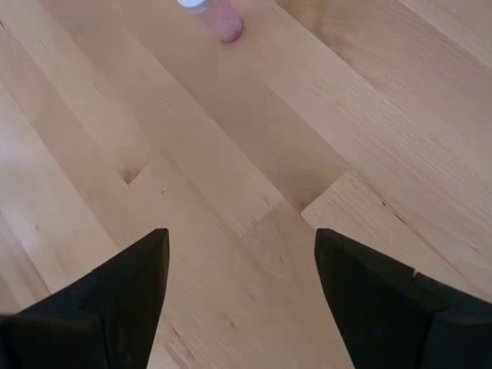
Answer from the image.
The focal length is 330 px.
(1) Robot: what's my move to the bottle at (217, 15) in my own frame, on all axes in cm?
Solution: left: 1 centimetre, then up: 8 centimetres, then forward: 15 centimetres
